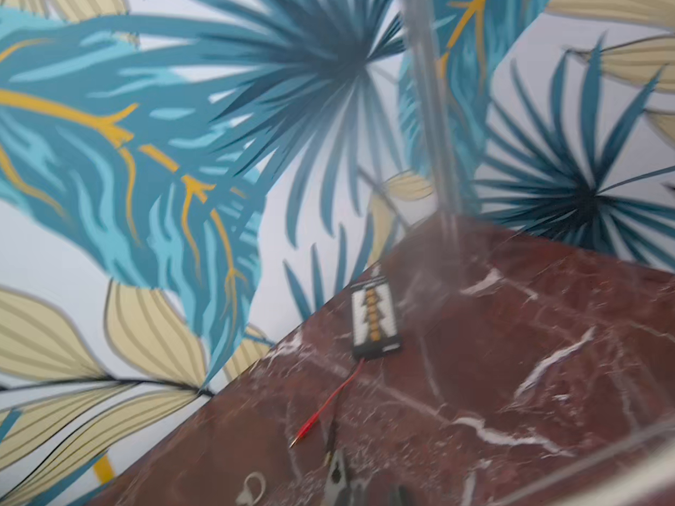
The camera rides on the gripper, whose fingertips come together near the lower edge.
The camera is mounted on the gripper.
* **fingertip-to-drawstring distance:** 0.367m
